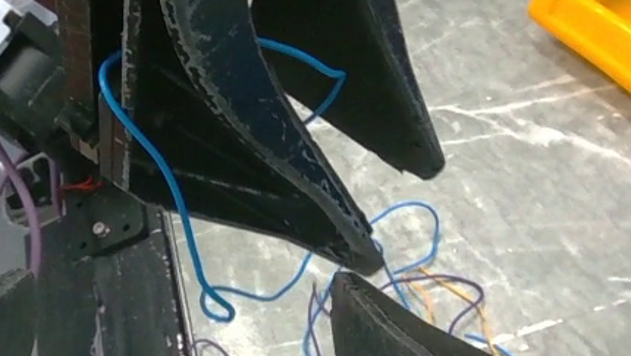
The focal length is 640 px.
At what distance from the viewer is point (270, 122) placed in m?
0.150

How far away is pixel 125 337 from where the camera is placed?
17.35 inches

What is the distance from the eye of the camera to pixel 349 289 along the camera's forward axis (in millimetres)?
135

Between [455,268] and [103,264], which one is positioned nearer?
[455,268]

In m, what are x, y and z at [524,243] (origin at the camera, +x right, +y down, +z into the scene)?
(0.121, 0.040, 0.404)

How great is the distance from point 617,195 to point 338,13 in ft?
0.933

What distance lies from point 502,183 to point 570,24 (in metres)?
0.106

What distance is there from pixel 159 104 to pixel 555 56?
36.8 cm

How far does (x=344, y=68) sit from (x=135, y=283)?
32.3 cm

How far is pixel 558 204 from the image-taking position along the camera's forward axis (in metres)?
0.411

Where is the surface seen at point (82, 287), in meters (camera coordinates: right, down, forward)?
(-0.181, 0.085, 0.469)

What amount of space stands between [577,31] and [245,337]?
0.283 m

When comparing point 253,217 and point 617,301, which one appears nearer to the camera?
point 253,217

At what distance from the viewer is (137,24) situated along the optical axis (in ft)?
0.408

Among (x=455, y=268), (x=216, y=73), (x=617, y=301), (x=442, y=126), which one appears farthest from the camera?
(x=442, y=126)

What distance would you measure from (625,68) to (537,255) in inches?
4.71

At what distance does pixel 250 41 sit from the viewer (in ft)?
0.445

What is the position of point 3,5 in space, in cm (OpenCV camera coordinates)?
(-20.7, -11.6, 39.8)

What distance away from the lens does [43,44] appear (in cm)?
41.1

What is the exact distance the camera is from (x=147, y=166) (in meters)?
0.174

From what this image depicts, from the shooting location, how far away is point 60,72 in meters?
0.417

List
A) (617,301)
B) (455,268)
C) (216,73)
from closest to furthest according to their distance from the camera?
1. (216,73)
2. (617,301)
3. (455,268)

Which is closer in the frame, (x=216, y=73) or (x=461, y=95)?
(x=216, y=73)
